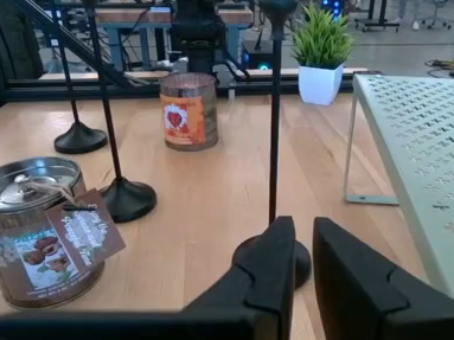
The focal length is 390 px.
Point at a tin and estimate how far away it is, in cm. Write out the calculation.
Position in the image: (42, 282)
Edge pixels: (14, 163), (55, 304)
Size in pixels = √((55 - 14)² + (304 - 163)²) = 147 px
Real size ≈ 11.1 cm
Distance = focal length · real size / size in pixels = 390 · 11.1 / 147 = 29.4 cm
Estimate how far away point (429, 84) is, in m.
0.350
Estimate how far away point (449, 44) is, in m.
5.066
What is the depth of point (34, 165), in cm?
29.3
